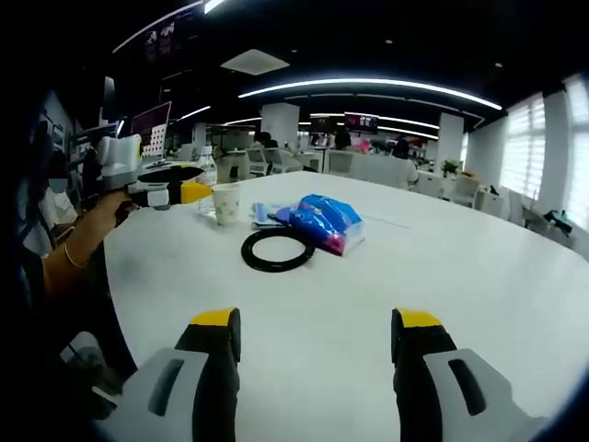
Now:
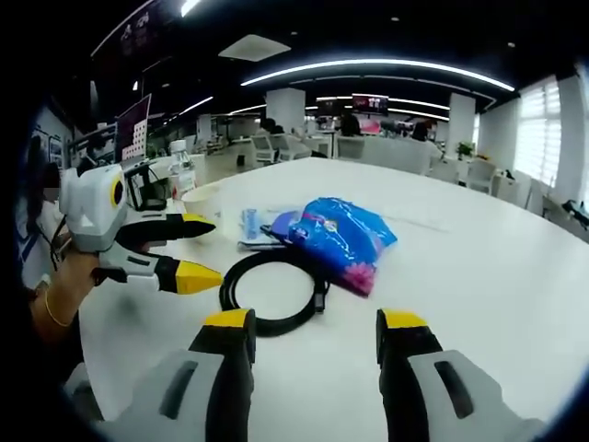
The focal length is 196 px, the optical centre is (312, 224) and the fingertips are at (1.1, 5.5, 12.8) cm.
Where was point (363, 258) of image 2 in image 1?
[338, 229]
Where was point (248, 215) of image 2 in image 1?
[257, 207]
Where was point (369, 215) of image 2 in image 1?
[345, 206]
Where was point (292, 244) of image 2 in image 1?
[290, 225]
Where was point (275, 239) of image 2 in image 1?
[278, 222]
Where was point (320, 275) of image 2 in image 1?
[309, 242]
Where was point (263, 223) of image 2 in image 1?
[269, 212]
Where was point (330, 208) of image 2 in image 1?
[318, 201]
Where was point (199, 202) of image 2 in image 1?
[225, 191]
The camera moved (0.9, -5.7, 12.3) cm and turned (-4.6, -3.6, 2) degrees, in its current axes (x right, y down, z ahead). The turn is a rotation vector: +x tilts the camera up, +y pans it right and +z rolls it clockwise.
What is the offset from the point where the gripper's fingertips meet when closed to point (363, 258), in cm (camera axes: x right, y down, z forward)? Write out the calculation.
In image 1: (338, 229)
Lens distortion: small
Corrected for the turn = (338, 229) rotated by (4.6, 3.6, -2) degrees = (351, 212)
Disparity in y = 212 − 258 = -46 px
Pixels from centre = 212 − 224 = -12 px
Depth = (focal length × move down − pixels from centre × move ahead) ÷ disparity = (196 × (-5.7) − (-12) × 12.3) ÷ (-46) = (-1117.2 − (-147.6)) ÷ (-46) = -969.6 ÷ (-46) = 21.1 cm
Right of the camera = (x − centre x) × depth ÷ focal length = (363 − 312) × 21.1 ÷ 196 = 5.5 cm
Down from the camera = (y − centre y) × depth ÷ focal length = (258 − 224) × 21.1 ÷ 196 = 3.7 cm
Offset = (right, down, depth) − fingertips = (5.5, 3.7, 21.1) − (1.1, 5.5, 12.8) = (4.4, -1.8, 8.3) cm
Would closing now pinch that exact spot? no
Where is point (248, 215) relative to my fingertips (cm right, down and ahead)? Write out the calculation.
In image 1: (257, 207)
Lens distortion: small
Corrected for the turn = (257, 207) rotated by (4.6, 3.6, -2) degrees = (269, 193)
Disparity in y = 193 − 215 = -22 px
Pixels from centre = 193 − 224 = -31 px
Depth = (focal length × move down − pixels from centre × move ahead) ÷ disparity = (196 × (-5.7) − (-31) × 12.3) ÷ (-22) = (-1117.2 − (-381.3)) ÷ (-22) = -735.9 ÷ (-22) = 33.4 cm
Right of the camera ≈ -11.5 cm
Down from the camera ≈ -1.6 cm
Offset = (right, down, depth) − fingertips = (-11.5, -1.6, 33.4) − (1.1, 5.5, 12.8) = (-12.6, -7.1, 20.6) cm
Would closing now pinch that exact spot? no
